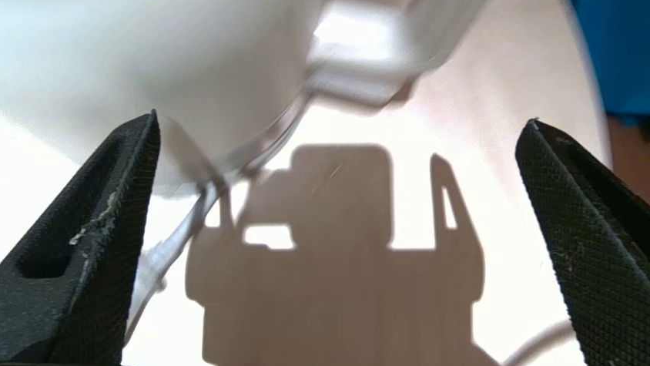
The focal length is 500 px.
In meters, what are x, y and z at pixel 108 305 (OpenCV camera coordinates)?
(-0.036, 0.020, 0.081)

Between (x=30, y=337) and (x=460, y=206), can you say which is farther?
(x=460, y=206)

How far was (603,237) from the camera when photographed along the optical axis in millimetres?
85

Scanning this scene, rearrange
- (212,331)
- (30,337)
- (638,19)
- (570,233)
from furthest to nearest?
1. (638,19)
2. (212,331)
3. (570,233)
4. (30,337)

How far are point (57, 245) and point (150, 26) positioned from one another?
0.047 meters

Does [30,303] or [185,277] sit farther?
[185,277]

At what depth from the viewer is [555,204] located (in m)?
0.102

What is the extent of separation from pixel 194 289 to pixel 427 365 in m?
0.106

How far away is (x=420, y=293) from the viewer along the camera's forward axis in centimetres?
22.5

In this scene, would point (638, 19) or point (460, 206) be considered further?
point (638, 19)

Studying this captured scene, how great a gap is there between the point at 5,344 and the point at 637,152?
670mm

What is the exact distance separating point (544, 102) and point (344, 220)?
0.115 metres

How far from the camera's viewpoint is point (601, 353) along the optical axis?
8.6cm

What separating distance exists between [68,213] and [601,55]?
0.554m

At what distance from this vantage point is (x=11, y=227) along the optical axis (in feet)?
0.719

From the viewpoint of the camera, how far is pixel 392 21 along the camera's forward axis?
173 millimetres

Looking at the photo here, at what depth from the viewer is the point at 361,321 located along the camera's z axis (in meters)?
0.222

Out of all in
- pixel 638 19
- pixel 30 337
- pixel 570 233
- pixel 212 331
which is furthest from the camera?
pixel 638 19

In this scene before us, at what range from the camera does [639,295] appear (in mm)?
76

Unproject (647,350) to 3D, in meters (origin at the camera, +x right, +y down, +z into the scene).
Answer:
(0.047, 0.024, 0.075)

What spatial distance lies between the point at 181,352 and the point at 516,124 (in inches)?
7.35

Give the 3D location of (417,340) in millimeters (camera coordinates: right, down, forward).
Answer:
(39, 68, 221)

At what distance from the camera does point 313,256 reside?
8.90 inches
